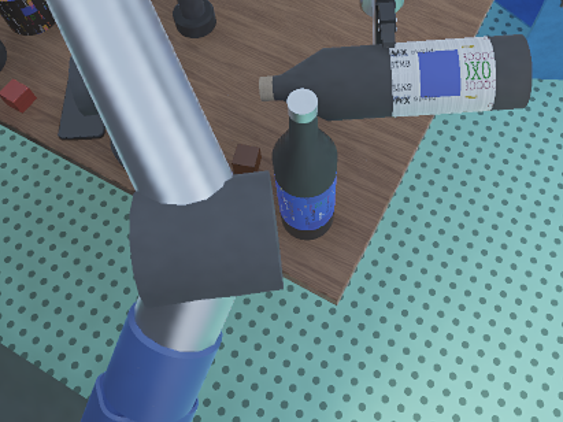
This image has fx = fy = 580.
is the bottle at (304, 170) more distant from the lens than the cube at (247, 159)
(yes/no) No.
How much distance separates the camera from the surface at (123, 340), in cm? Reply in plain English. The range from the camera to the surface at (123, 340) is 41.6 centimeters.
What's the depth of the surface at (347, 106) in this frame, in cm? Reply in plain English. Measured from the camera, the surface at (347, 106) is 64.9 centimeters away.
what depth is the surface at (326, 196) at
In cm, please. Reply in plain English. Looking through the camera, the surface at (326, 196) is about 70.1 centimeters away.
